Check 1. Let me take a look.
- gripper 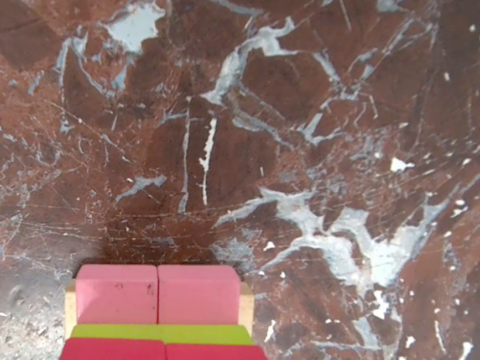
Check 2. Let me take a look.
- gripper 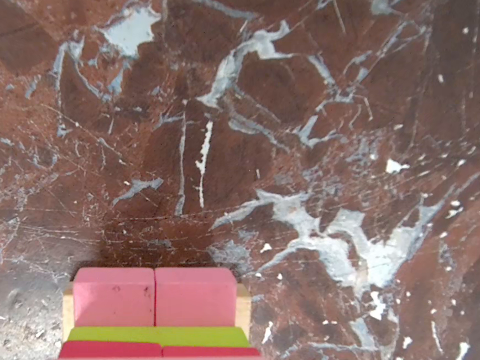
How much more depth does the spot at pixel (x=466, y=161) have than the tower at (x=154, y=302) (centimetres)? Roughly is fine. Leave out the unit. 6
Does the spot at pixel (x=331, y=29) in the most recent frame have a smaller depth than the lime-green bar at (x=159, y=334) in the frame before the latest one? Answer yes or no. no
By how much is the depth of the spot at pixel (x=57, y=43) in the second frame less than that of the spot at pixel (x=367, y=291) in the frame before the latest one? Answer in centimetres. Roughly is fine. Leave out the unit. 4
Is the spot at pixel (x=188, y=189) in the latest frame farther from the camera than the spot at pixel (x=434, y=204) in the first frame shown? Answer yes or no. no
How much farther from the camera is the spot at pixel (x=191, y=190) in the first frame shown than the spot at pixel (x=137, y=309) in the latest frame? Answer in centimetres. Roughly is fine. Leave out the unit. 3
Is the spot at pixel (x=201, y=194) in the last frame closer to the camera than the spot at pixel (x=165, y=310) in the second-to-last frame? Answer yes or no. no
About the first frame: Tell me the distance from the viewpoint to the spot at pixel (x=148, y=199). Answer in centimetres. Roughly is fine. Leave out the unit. 15
